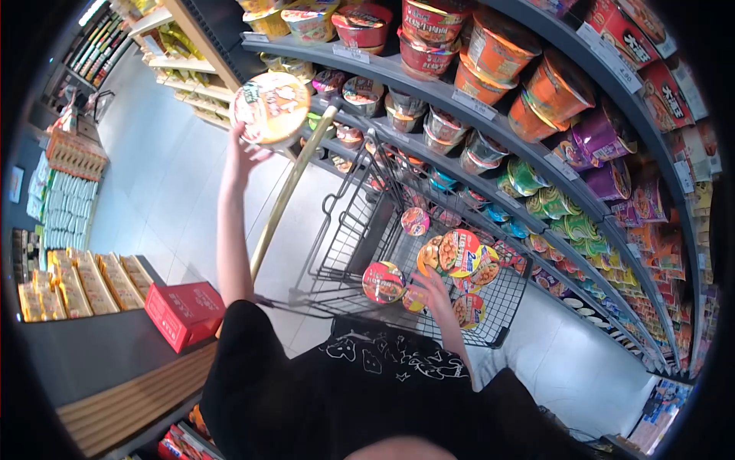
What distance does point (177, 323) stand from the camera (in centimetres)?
82.4

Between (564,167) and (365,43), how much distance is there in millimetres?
528

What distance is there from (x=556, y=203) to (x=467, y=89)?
0.42m

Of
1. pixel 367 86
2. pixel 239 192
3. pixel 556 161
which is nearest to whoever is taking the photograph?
pixel 239 192

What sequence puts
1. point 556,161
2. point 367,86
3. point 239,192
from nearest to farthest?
point 239,192
point 556,161
point 367,86

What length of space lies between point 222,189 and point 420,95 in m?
0.49

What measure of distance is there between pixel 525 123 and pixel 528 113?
1.26 inches

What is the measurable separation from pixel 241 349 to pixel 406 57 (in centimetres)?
65.3

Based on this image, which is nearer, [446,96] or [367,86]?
[446,96]

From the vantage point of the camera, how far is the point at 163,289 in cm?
93.3

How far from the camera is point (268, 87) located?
31.0cm

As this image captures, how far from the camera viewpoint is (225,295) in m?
0.33

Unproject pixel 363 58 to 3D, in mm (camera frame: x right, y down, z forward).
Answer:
(-13, -401, 438)

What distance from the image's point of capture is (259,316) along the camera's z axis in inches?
13.25

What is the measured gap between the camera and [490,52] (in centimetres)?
26.5

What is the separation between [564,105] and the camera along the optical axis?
260mm

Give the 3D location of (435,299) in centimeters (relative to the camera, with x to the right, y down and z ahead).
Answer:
(14.3, 14.6, 47.6)

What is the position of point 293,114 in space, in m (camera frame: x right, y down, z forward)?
(-0.118, -0.185, 0.325)

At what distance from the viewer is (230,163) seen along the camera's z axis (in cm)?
30.7

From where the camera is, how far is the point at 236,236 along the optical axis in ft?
1.10

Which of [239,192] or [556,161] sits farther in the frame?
[556,161]

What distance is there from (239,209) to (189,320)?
1.05 m
